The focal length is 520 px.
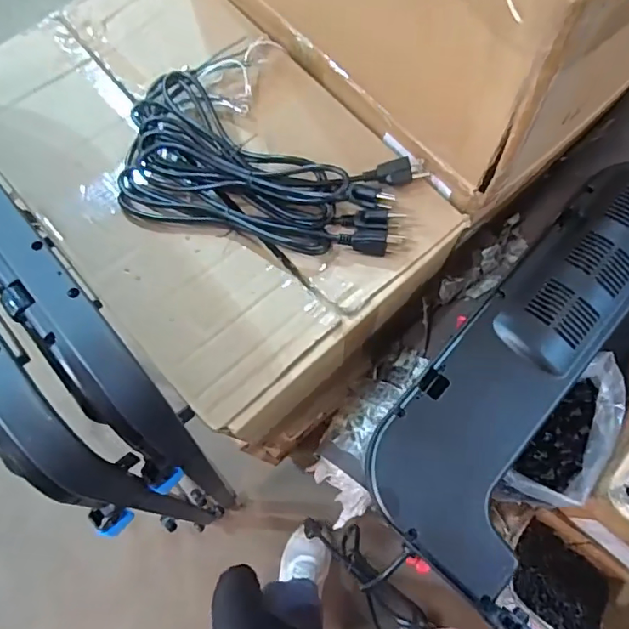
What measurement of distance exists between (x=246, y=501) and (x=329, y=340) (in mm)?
935

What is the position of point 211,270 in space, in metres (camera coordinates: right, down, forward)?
(-0.110, -0.046, 0.547)

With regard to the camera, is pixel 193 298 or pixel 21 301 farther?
pixel 193 298

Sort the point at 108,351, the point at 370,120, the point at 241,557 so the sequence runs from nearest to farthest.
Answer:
1. the point at 108,351
2. the point at 370,120
3. the point at 241,557

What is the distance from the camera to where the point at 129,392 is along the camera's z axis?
39.0 cm

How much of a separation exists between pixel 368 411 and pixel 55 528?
1256mm

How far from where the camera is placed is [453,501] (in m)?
0.467

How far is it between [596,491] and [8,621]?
1.479 metres

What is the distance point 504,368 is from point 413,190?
207 mm

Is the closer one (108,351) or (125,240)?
(108,351)

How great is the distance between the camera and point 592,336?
1.660ft

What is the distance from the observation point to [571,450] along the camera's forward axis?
0.585 meters

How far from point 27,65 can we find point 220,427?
1.644ft

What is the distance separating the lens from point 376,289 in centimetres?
52.4

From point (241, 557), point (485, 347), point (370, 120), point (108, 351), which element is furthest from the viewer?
point (241, 557)

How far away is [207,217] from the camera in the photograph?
0.556 meters

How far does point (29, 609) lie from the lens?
1.360 metres

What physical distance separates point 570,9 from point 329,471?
1.452 ft

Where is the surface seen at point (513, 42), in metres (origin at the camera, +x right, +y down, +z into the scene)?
(0.141, -0.193, 0.365)

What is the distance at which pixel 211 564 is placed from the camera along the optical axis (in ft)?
4.061

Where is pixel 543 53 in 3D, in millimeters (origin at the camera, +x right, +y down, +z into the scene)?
(158, -179, 356)

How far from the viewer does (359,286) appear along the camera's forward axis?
532 mm

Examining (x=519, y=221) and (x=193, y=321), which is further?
(x=519, y=221)
